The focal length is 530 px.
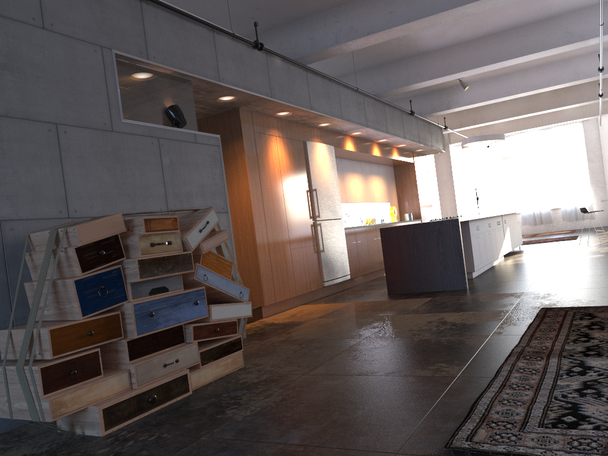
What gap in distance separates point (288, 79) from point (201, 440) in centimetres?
524

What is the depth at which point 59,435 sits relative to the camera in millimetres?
3091

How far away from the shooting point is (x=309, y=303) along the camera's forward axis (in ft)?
25.4

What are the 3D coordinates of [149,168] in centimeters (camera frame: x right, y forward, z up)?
(-155, 459, 62)

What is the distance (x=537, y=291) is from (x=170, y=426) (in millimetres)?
4612

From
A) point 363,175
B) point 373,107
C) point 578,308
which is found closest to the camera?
point 578,308

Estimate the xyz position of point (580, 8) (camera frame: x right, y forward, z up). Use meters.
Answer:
(3.97, 8.21, 3.61)

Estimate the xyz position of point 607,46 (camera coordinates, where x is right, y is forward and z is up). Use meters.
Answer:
(5.57, 10.44, 3.84)

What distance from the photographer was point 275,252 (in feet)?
23.2

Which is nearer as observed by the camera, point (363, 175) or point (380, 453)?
point (380, 453)

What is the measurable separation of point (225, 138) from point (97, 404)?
441cm

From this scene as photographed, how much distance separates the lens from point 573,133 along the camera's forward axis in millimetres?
18623

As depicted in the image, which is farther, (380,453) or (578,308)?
(578,308)

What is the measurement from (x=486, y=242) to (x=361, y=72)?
156 inches

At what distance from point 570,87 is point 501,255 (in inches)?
240

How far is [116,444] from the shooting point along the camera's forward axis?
9.25 ft

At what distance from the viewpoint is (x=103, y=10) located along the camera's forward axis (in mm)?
4330

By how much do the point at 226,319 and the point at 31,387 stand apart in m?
1.54

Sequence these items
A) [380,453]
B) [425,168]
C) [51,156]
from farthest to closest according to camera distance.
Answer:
1. [425,168]
2. [51,156]
3. [380,453]

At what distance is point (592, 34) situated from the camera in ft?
26.8

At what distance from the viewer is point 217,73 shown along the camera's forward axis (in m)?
5.59

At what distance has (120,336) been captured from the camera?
10.9ft
